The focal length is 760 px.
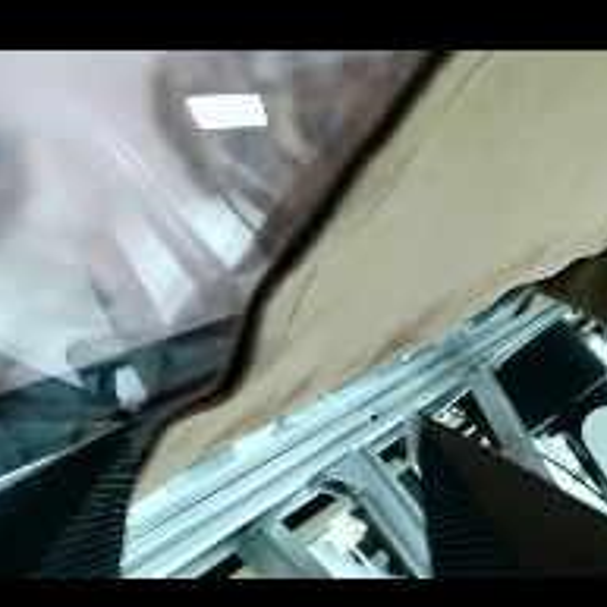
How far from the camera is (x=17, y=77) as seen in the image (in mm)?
123

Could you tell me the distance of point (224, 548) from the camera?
0.54 meters

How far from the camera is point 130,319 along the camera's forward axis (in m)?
0.20

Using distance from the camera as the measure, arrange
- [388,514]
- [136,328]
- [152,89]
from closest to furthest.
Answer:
[152,89]
[136,328]
[388,514]

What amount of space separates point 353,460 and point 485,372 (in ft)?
0.58

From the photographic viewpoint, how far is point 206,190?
0.18 meters

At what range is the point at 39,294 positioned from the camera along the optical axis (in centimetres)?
16.7

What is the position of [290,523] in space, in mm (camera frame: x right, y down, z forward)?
(-9, 163, 555)

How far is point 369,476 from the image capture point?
0.47 m

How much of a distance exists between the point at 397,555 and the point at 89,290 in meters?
0.36

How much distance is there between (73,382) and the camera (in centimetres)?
20.3

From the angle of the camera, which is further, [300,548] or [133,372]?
[300,548]

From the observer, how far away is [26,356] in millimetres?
181

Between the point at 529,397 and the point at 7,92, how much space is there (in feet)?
2.24

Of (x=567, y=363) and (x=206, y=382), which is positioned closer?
(x=206, y=382)

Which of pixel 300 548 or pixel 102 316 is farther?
pixel 300 548

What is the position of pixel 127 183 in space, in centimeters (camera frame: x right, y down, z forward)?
(-3.7, -2.5, 16.0)

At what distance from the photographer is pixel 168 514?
0.37 meters

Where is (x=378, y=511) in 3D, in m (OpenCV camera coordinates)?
(0.047, 0.128, 0.466)

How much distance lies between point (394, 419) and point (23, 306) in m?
0.38

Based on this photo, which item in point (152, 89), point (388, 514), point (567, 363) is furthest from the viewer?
point (567, 363)

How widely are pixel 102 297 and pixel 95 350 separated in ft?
0.07

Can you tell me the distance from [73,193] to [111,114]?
1.9cm
